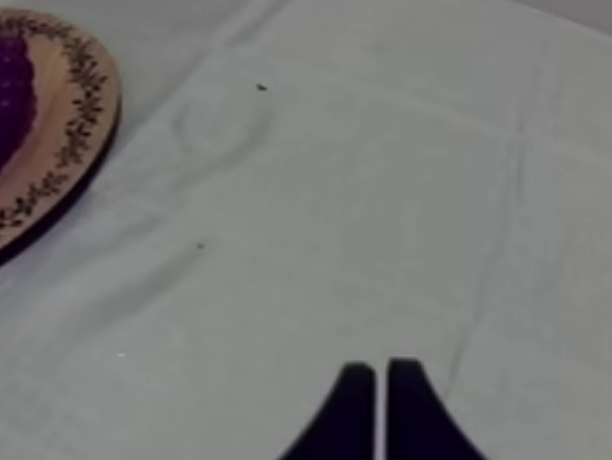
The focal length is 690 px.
Q1. Taking 5.4 centimeters as the threshold, is pixel (x=346, y=409) beyond it from the camera? Reply YES or NO.
A1. YES

Q2. Measure the straight-line distance from pixel (x=498, y=178) to pixel (x=153, y=232).
A2. 20.4 centimeters

Q3. Which is at less depth: pixel (x=88, y=448) or pixel (x=360, y=376)?
A3. pixel (x=360, y=376)

Q4. Depth of pixel (x=116, y=278) from the viewer?
A4. 31.9 centimeters

Q5. Work out which of pixel (x=600, y=357) and pixel (x=498, y=178) is closer to the camera.
A5. pixel (x=600, y=357)

Q6. Please compute the straight-line distance between pixel (x=116, y=278) and pixel (x=88, y=448).
A6. 8.8 centimeters

Q7. How far away does pixel (x=153, y=232) sit from the point where this was shot?
A7. 34.1 centimeters

